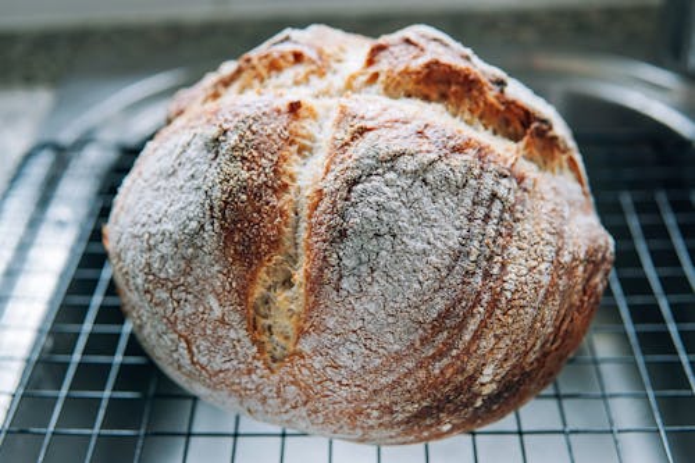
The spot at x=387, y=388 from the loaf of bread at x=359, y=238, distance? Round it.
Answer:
The straight-line distance between the spot at x=387, y=388 and the loaf of bread at x=359, y=238 is 7 centimetres.
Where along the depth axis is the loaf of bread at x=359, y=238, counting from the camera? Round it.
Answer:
The depth of the loaf of bread at x=359, y=238 is 53 centimetres.
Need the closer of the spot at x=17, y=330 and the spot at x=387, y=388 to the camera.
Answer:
Between the spot at x=387, y=388 and the spot at x=17, y=330, the nearer to the camera turns out to be the spot at x=387, y=388.
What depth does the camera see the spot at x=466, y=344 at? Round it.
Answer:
The z-distance from the camera to the spot at x=466, y=344 is 53 centimetres.
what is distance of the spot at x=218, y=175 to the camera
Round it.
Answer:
The camera is separated from the spot at x=218, y=175 by 55 centimetres.
